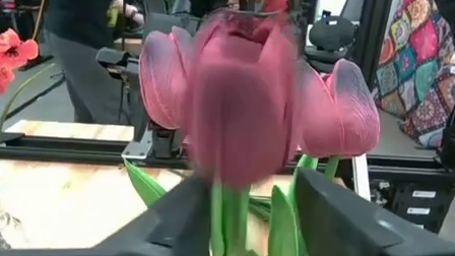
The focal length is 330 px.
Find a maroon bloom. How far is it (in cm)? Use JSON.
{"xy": [340, 123], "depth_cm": 14.0}
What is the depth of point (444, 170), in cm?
67.1
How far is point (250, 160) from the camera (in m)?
0.096
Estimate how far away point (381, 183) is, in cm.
67.8
